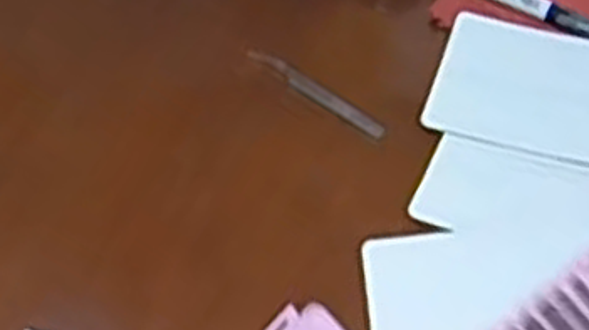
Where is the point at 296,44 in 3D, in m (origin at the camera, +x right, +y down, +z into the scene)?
(0.002, -0.093, 0.903)

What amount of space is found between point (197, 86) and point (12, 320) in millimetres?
221

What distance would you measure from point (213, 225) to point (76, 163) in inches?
4.37

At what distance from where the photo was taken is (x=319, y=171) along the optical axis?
830 millimetres

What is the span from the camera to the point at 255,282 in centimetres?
79.2

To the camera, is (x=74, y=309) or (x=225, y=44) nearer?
(x=74, y=309)

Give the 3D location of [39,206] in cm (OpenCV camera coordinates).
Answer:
(-17.9, 3.0, 82.9)

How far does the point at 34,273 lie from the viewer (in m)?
0.809

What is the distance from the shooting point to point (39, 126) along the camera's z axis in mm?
862

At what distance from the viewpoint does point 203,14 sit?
0.927 metres

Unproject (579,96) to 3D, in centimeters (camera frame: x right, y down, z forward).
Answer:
(20.4, -5.0, 82.2)

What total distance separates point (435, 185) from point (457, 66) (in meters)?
0.098

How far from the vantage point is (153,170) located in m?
0.838

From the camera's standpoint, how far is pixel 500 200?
79.6 cm

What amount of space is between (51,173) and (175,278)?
12.3cm

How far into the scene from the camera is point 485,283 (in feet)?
2.535

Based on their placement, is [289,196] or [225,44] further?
[225,44]

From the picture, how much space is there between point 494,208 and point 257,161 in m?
0.174

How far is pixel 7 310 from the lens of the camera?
0.804 m

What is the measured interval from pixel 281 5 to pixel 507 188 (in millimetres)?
252

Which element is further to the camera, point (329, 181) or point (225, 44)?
point (225, 44)
